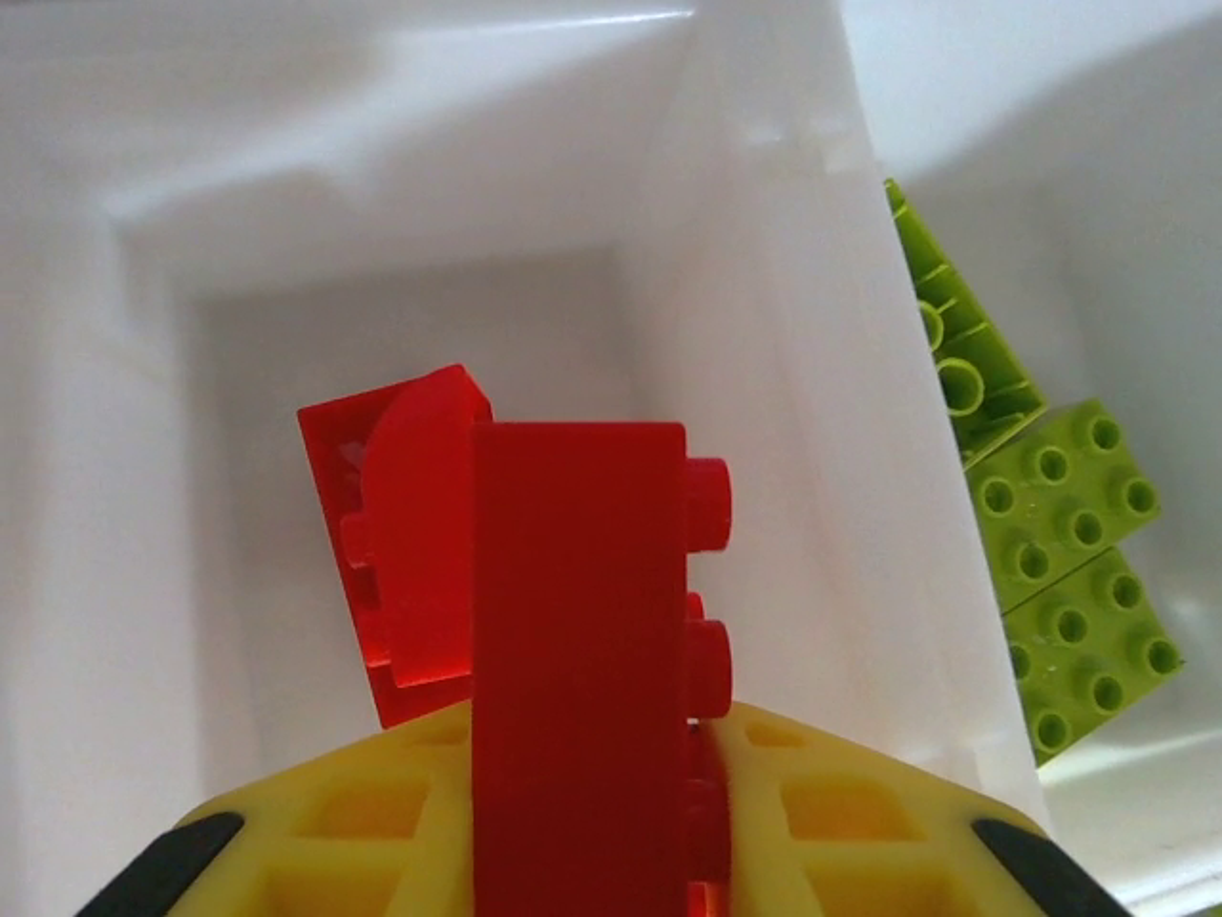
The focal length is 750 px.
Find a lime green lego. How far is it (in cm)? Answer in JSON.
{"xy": [1093, 650], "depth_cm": 16.4}
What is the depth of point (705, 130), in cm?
11.9
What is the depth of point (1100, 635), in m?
0.165
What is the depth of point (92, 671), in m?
0.103
